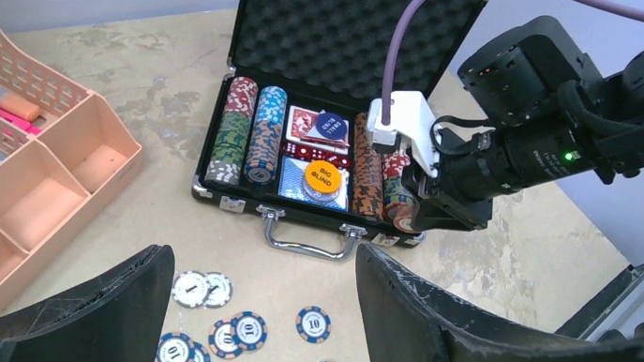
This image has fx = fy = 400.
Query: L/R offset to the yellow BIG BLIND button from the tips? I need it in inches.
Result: Right by 2.3 inches.
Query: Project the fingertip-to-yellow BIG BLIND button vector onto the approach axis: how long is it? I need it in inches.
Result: 10.8 inches.
